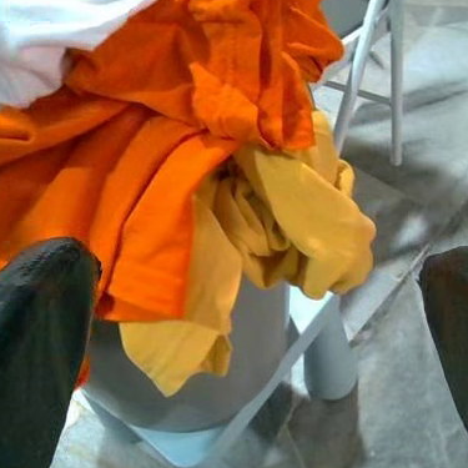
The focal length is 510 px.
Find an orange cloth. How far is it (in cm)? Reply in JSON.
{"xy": [104, 164], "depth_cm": 27.4}
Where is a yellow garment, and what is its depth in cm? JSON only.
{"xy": [278, 216], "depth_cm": 27.8}
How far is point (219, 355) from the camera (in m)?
0.30
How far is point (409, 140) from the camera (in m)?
1.20
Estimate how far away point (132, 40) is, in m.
0.27
